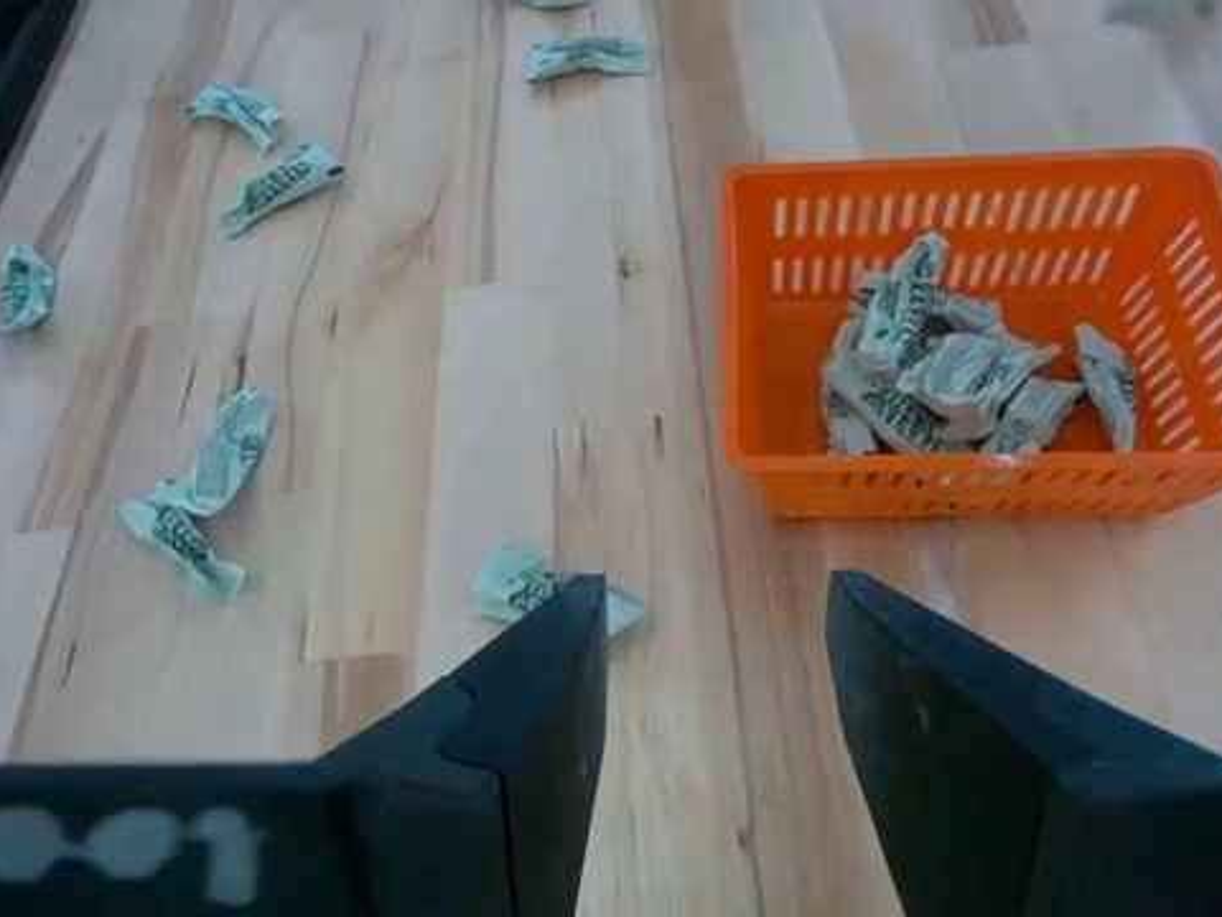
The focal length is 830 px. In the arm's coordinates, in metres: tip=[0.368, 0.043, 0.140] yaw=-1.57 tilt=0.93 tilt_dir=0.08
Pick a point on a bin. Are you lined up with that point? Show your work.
Bin: pixel (1004, 322)
Going straight down, the gripper lands at: (741, 815)
Offset right in the picture ≈ 0.104 m
Offset up in the picture ≈ 0.162 m
Picture right, in the arm's axes = (cos(yaw), sin(yaw)) = (cos(-1.57), sin(-1.57)) = (0.001, -1.000)
Picture up, in the arm's axes = (-sin(yaw), cos(yaw)) = (1.000, 0.001)
Move = offset right × picture right + offset up × picture up = 0.104 × (0.001, -1.000) + 0.162 × (1.000, 0.001) = (0.162, -0.104) m
New position = tip + move = (0.368, 0.043) + (0.162, -0.104) = (0.530, -0.061) m
Length of the move = √(0.162² + (-0.104)²) = 0.193 m
Lined up (within 0.02 m)? 0.193 ≥ 0.02, so no
